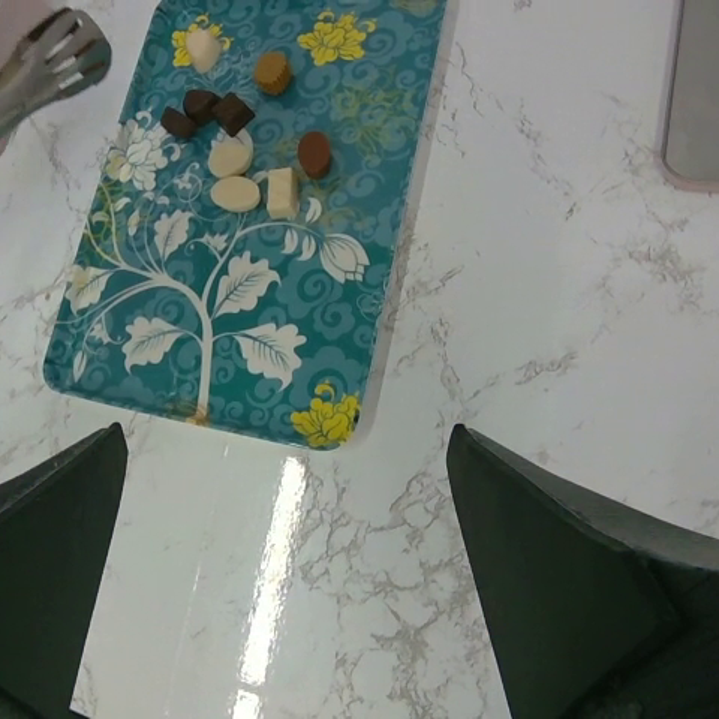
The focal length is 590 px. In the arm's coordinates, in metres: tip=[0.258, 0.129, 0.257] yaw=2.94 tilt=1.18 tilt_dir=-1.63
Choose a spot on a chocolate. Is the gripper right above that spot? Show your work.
Chocolate: at (231, 111)
Where the gripper would land: (414, 496)
Error right in the image: about -0.120 m
Error up in the image: about 0.304 m
Image right, in the arm's axes = (cos(yaw), sin(yaw)) = (cos(2.94), sin(2.94)) = (-0.980, 0.200)
Image up, in the arm's axes = (-sin(yaw), cos(yaw)) = (-0.200, -0.980)
Move = error right * image right + error up * image up = -0.120 * (-0.980, 0.200) + 0.304 * (-0.200, -0.980) = (0.057, -0.322) m
Goal = tip + move = (0.258, 0.129) + (0.057, -0.322) = (0.315, -0.193) m
Length of the move = sqrt(0.057^2 + (-0.322)^2) = 0.327 m
Lined up (within 0.02 m)? 0.327 >= 0.02, so no
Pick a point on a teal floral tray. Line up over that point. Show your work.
Teal floral tray: at (205, 315)
Where the gripper would land: (414, 496)
Error right in the image: about -0.147 m
Error up in the image: about 0.139 m
Image right, in the arm's axes = (cos(yaw), sin(yaw)) = (cos(2.94), sin(2.94)) = (-0.980, 0.200)
Image up, in the arm's axes = (-sin(yaw), cos(yaw)) = (-0.200, -0.980)
Move = error right * image right + error up * image up = -0.147 * (-0.980, 0.200) + 0.139 * (-0.200, -0.980) = (0.116, -0.166) m
Goal = tip + move = (0.258, 0.129) + (0.116, -0.166) = (0.374, -0.037) m
Length of the move = sqrt(0.116^2 + (-0.166)^2) = 0.203 m
Lined up already (within 0.02 m)? 0.203 >= 0.02, so no
